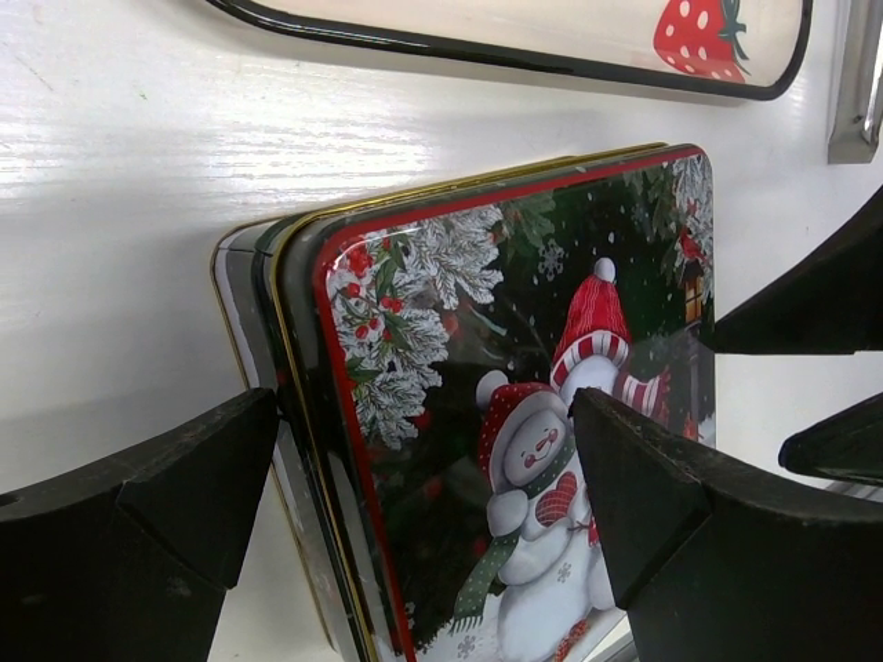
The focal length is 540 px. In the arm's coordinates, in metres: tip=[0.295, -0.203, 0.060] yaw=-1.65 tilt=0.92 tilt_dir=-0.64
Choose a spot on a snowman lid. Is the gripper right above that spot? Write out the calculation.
Snowman lid: at (511, 403)
Going straight down, the gripper lands at: (424, 397)
Offset right in the picture ≈ 0.019 m
Offset up in the picture ≈ -0.001 m
Picture right, in the arm's axes = (cos(yaw), sin(yaw)) = (cos(-1.65), sin(-1.65)) = (-0.079, -0.997)
Picture up, in the arm's axes = (-sin(yaw), cos(yaw)) = (0.997, -0.079)
Move = offset right * picture right + offset up * picture up = 0.019 * (-0.079, -0.997) + (-0.001) * (0.997, -0.079) = (-0.002, -0.019) m
Goal = tip + move = (0.295, -0.203) + (-0.002, -0.019) = (0.293, -0.222) m
Distance to move = sqrt((-0.002)^2 + (-0.019)^2) = 0.019 m
Lined up (within 0.02 m)? 0.019 < 0.02, so yes
